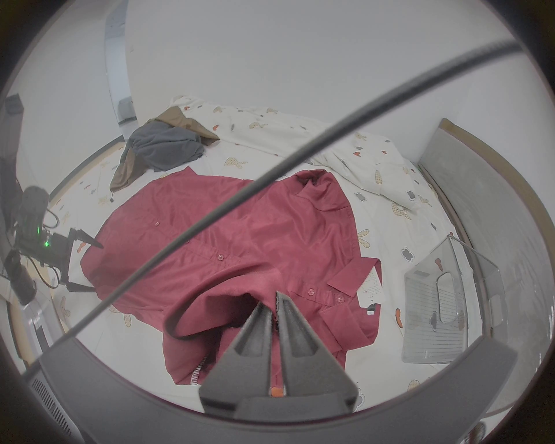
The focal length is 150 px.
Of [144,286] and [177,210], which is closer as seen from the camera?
[144,286]

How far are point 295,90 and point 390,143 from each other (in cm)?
67.3

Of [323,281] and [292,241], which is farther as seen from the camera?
[292,241]

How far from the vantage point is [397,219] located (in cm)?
40.7

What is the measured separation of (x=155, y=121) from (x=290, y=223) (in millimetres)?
666

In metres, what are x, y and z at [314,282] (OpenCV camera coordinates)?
(0.068, 0.111, 0.261)

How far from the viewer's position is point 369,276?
0.850 feet

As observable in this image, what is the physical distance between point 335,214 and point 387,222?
19.5cm

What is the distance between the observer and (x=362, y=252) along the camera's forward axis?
319mm

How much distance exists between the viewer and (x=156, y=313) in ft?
0.616

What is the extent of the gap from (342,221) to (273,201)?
18.1 cm

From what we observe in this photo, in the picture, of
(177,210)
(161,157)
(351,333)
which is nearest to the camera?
(351,333)

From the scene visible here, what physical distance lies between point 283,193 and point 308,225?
10.1 centimetres

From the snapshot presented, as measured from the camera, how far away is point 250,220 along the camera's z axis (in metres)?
0.329

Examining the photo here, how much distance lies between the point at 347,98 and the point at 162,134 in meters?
1.008

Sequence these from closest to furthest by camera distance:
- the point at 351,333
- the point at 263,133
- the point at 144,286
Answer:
the point at 351,333, the point at 144,286, the point at 263,133

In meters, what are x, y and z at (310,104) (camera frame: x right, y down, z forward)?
(0.216, -0.762, 0.805)

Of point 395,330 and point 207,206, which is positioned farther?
point 207,206

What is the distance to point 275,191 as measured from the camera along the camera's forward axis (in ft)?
1.232

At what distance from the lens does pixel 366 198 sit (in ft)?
1.512

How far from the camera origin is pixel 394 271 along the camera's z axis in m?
0.291

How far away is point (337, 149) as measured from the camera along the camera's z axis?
0.525 m

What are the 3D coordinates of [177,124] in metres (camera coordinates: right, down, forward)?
(-0.388, -0.382, 0.454)
